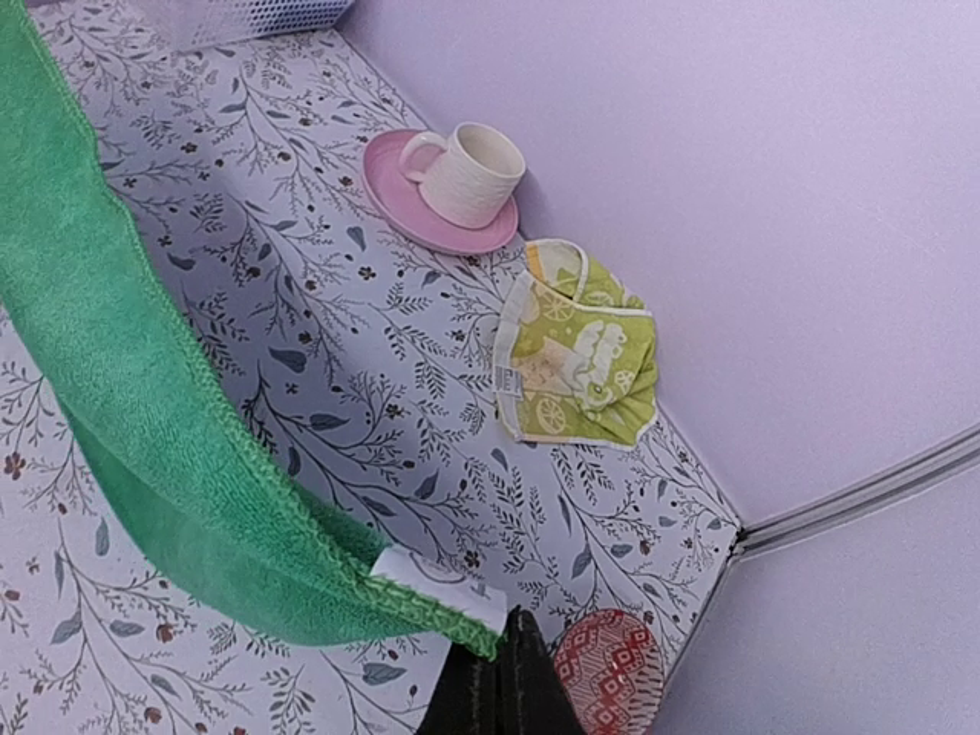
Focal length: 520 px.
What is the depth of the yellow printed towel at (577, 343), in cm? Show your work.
Real size ~ 20.4 cm
Edge pixels: (570, 441), (585, 254)
Size in the image = sqrt((585 - 570)**2 + (441 - 254)**2) = 188 px
Depth = focal length * real size / size in the image = 520 * 20.4 / 188 = 56.4 cm
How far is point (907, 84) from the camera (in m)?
0.326
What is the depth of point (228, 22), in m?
0.493
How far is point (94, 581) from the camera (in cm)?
24.5
